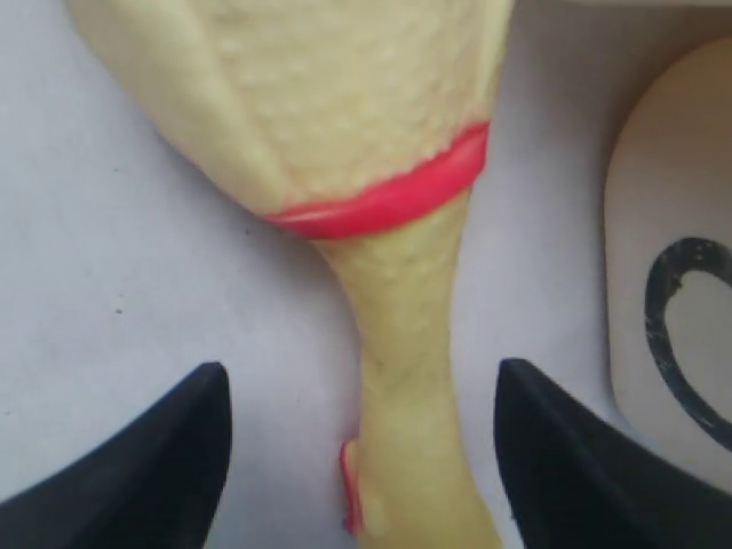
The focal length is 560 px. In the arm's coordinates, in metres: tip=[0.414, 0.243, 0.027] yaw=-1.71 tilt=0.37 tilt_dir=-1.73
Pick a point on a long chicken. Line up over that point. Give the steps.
Long chicken: pixel (378, 137)
Where the gripper would land: (302, 305)
Offset right in the picture ≈ -0.002 m
Offset up in the picture ≈ 0.056 m
Picture right, in the arm's axes = (cos(yaw), sin(yaw)) = (cos(-1.71), sin(-1.71)) = (-0.139, -0.990)
Picture up, in the arm's axes = (-sin(yaw), cos(yaw)) = (0.990, -0.139)
Move = offset right × picture right + offset up × picture up = -0.002 × (-0.139, -0.990) + 0.056 × (0.990, -0.139) = (0.056, -0.006) m
Goal = tip + move = (0.414, 0.243) + (0.056, -0.006) = (0.470, 0.237) m
Length of the move = √(0.056² + (-0.006)²) = 0.056 m
Lined up already (within 0.02 m)? 0.056 ≥ 0.02, so no
